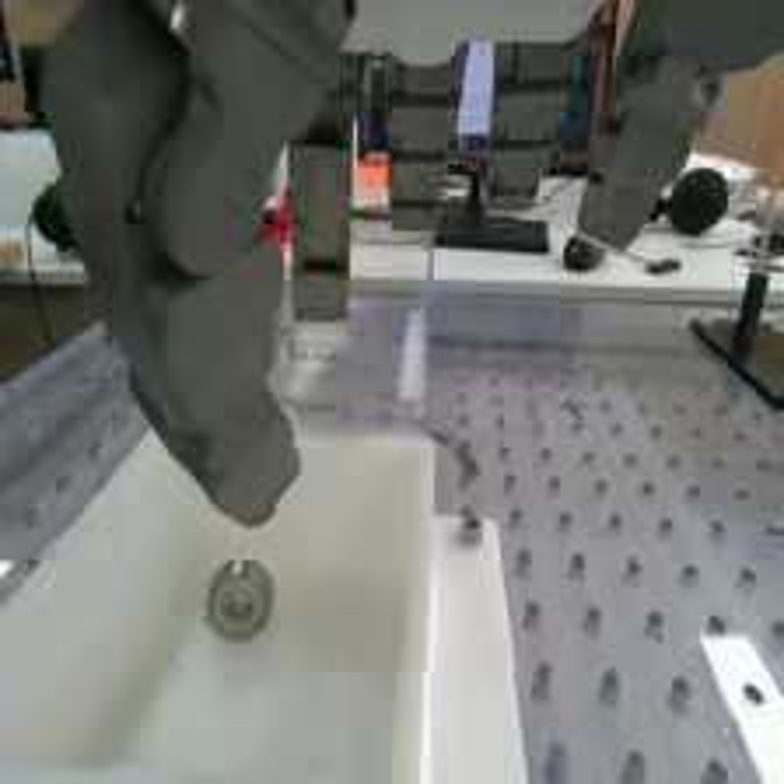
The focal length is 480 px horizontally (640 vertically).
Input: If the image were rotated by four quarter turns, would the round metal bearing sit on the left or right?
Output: Left.
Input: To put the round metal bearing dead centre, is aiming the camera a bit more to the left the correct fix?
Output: Yes.
